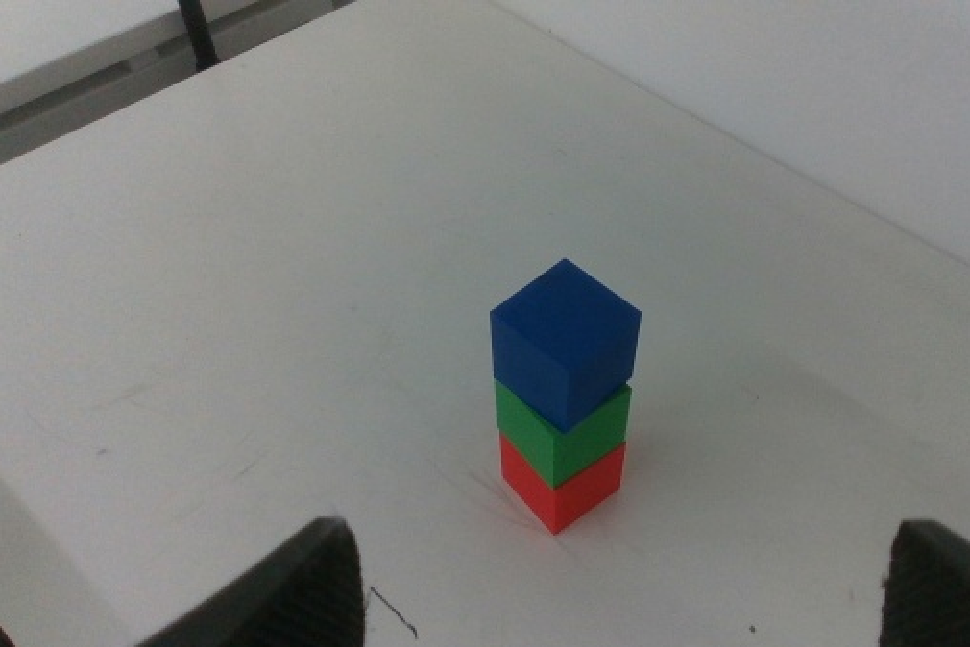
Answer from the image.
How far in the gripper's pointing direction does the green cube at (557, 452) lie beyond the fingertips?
28.3 centimetres.
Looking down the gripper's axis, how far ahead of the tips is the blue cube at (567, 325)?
26.8 centimetres.
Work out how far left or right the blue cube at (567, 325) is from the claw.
1.4 centimetres to the left.
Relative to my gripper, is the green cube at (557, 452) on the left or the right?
Left.
